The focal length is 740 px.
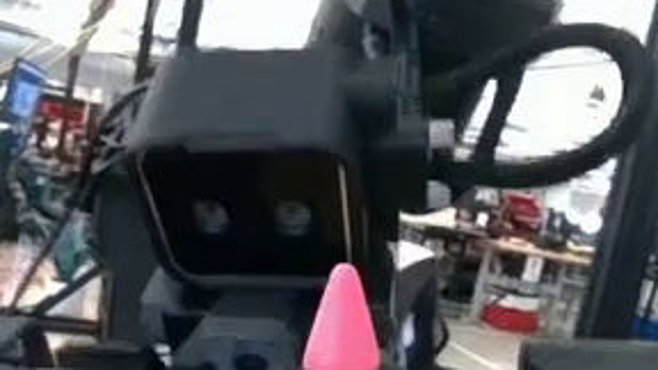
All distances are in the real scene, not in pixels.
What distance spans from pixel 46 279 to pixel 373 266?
1735mm

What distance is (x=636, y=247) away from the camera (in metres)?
0.57

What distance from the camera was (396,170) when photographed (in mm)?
203

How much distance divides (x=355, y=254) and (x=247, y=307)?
0.03m

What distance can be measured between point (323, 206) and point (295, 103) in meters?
0.03

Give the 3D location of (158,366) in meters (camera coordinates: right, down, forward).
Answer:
(-0.048, 0.051, 0.202)

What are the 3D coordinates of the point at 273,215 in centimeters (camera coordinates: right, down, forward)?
(-1.5, 0.8, 19.1)

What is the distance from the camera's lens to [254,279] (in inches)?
8.11

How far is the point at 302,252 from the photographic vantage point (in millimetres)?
199

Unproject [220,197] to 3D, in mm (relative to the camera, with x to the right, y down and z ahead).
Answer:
(-28, 4, 188)

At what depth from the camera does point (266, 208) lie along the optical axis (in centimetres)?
19.0

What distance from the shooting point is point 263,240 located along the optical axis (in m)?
0.20

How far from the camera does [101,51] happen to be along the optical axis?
15.864ft

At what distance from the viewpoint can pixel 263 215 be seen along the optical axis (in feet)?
0.63

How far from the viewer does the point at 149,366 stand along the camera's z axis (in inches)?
7.74
